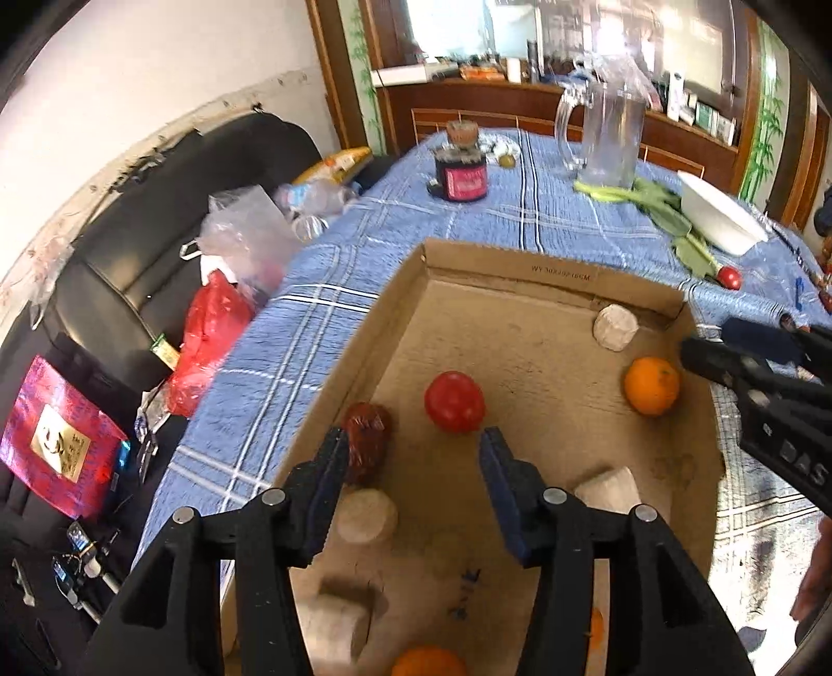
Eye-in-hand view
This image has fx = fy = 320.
Distance of the dark red date @ (367, 442) relative to the shallow cardboard box @ (520, 268), in mm? Format: JSON

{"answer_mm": 152}

Let's figure out how wide the red tomato @ (454, 402) is. I need it in mm. Format: JSON

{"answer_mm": 31}

Identify the one closer to the camera: the red tomato @ (454, 402) or the shallow cardboard box @ (520, 268). Format: JSON

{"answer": "red tomato"}

